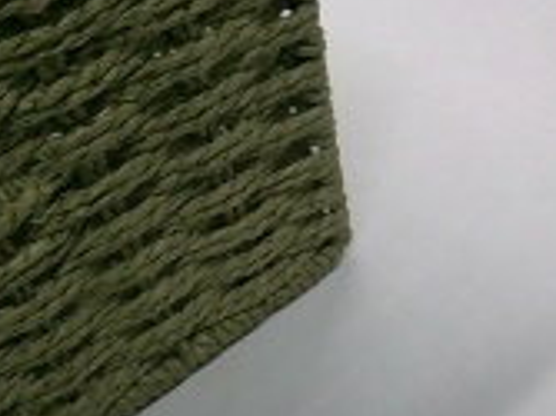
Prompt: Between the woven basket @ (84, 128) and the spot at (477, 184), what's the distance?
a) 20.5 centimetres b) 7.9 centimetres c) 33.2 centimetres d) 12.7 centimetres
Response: d

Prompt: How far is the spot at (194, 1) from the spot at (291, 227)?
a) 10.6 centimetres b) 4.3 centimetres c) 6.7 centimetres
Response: c

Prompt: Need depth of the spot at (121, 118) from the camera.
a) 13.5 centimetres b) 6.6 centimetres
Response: a

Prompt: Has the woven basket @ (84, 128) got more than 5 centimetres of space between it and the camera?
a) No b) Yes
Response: b

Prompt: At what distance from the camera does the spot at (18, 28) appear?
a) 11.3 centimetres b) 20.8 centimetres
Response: a

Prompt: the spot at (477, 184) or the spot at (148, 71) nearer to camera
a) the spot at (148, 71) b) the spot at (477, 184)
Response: a

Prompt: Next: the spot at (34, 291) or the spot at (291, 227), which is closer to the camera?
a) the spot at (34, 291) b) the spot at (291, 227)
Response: a

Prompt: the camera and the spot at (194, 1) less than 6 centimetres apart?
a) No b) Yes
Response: a

